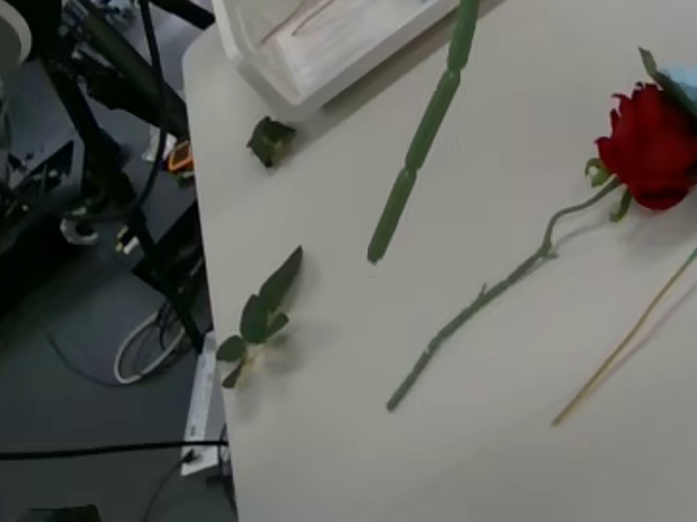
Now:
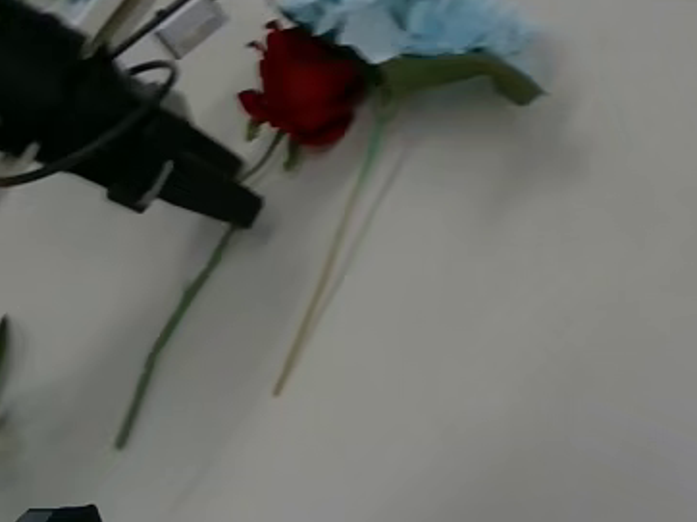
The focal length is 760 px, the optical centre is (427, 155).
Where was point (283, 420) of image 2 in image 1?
[559, 451]
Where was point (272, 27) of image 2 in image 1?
[643, 87]
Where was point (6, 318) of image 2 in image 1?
[302, 249]
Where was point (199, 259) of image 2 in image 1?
[500, 267]
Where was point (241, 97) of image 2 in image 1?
[599, 143]
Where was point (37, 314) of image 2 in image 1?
[332, 258]
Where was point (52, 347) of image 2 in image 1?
[341, 293]
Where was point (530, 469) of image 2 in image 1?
out of view
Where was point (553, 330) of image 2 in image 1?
out of view
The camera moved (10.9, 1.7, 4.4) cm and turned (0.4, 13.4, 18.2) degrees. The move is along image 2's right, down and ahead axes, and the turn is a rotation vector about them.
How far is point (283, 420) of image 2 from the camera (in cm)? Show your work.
In image 1: (559, 451)
Lens distortion: small
Without the rotation = (559, 451) rotated by (-0.4, -13.4, -18.2) degrees = (467, 422)
Disparity in x = 467 - 283 = 184 px
Pixels from centre = 467 - 427 = 40 px
Depth = (focal length * move right - pixels from centre * move ahead) / disparity = (760 * 10.9 - 40 * 4.4) / 184 = (8284 - 176) / 184 = 8108 / 184 = 44.1 cm
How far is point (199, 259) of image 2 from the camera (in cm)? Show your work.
In image 1: (500, 267)
Lens distortion: small
Without the rotation = (500, 267) rotated by (-0.4, -13.4, -18.2) degrees = (357, 272)
Disparity in x = 357 - 199 = 158 px
Pixels from centre = 357 - 427 = -70 px
Depth = (focal length * move right - pixels from centre * move ahead) / disparity = (760 * 10.9 - (-70) * 4.4) / 158 = (8284 - (-308)) / 158 = 8592 / 158 = 54.4 cm
